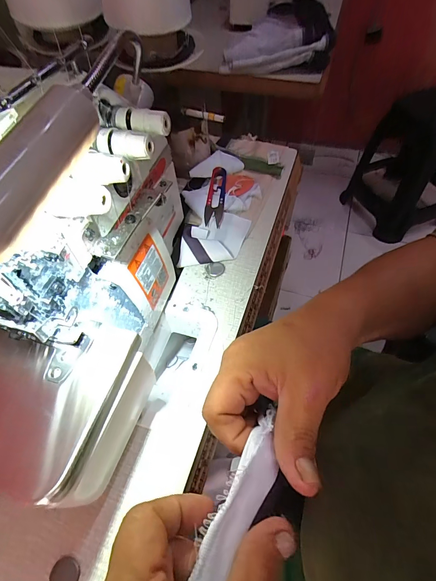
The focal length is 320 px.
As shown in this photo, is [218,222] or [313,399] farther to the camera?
[218,222]

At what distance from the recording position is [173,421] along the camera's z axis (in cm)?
29.4

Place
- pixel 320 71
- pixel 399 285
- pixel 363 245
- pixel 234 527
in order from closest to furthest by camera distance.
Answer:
1. pixel 234 527
2. pixel 399 285
3. pixel 320 71
4. pixel 363 245

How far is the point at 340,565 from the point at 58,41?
64.2 centimetres

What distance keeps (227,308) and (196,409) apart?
0.373ft

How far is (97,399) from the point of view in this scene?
0.208m

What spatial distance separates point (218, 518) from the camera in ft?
0.546

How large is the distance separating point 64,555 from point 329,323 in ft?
0.871

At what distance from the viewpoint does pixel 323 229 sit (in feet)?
4.993

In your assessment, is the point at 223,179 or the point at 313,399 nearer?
the point at 313,399

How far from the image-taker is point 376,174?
5.438 ft

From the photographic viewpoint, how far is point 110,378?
217mm

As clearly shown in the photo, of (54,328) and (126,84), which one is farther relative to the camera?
(126,84)

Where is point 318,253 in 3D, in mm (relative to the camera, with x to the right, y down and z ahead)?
(448, -166, 1406)

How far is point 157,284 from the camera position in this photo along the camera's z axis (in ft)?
1.042

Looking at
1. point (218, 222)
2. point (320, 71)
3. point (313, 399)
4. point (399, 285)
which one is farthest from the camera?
point (320, 71)

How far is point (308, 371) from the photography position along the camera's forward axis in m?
0.200

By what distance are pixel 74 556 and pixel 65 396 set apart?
0.138 metres

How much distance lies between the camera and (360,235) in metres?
1.445

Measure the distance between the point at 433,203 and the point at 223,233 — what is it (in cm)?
132.5

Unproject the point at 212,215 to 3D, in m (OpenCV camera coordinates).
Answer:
(-0.007, -0.101, 0.429)

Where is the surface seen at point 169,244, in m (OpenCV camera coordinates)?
(-0.061, -0.057, 0.397)

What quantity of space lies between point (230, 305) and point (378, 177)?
5.548 feet
